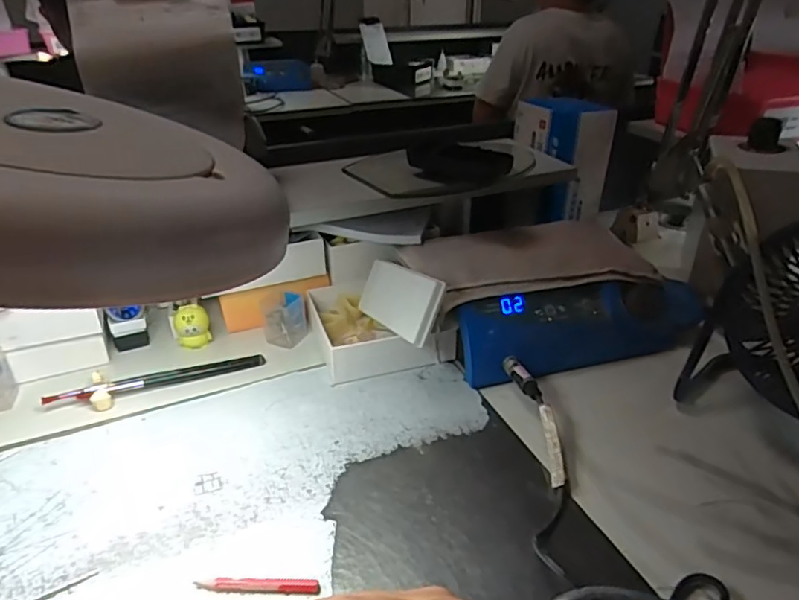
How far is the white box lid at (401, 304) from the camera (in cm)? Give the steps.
Edge pixels: (363, 287), (436, 316)
Real size across the view ≈ 7.6 cm
Apparent size = √((436 − 363)² + (316 − 287)²) = 79 px
Focal length ≈ 560 px
Distance = focal length × real size / apparent size = 560 × 7.6 / 79 = 53.9 cm
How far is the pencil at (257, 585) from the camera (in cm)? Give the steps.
Edge pixels: (194, 585), (320, 586)
Real size across the view ≈ 7.8 cm
Apparent size = √((320 − 194)² + (586 − 585)²) = 126 px
Distance = focal length × real size / apparent size = 560 × 7.8 / 126 = 34.7 cm
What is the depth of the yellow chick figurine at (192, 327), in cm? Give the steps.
Edge pixels: (186, 302), (200, 348)
Real size across the view ≈ 4.9 cm
Apparent size = √((200 − 186)² + (348 − 302)²) = 48 px
Distance = focal length × real size / apparent size = 560 × 4.9 / 48 = 57.2 cm
